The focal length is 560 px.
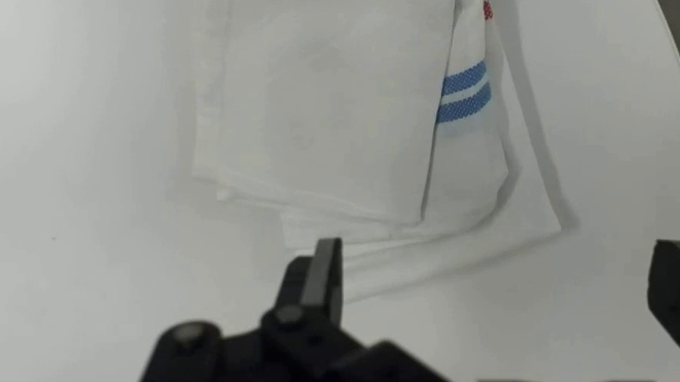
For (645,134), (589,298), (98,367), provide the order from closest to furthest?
(645,134) < (589,298) < (98,367)

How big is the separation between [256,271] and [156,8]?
188 millimetres

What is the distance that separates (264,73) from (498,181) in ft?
0.533

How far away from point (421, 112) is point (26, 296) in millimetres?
339

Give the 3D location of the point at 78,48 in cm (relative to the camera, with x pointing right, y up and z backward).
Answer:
(-16.5, 9.1, -37.1)

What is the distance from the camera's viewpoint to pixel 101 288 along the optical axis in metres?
0.441

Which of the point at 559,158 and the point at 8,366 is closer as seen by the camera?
the point at 559,158

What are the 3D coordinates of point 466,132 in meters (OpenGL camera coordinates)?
(0.079, 0.037, -0.342)

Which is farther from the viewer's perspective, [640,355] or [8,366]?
[8,366]

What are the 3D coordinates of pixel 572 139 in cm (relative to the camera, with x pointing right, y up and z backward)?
(14.6, 3.3, -34.3)

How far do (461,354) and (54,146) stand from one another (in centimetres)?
32.6

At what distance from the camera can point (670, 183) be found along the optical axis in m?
0.345

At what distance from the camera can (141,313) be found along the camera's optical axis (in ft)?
1.457

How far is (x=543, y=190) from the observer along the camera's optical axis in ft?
1.168

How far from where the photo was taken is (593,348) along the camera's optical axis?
1.315 ft

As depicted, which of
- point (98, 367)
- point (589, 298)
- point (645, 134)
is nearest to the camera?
point (645, 134)

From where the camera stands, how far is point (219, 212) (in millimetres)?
400

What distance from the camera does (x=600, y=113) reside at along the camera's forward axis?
334 mm

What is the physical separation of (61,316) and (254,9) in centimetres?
29.1

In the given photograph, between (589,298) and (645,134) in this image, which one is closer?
(645,134)

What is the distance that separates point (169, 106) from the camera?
37.6 cm

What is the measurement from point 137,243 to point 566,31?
32.4 cm

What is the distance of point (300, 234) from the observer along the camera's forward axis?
0.396m
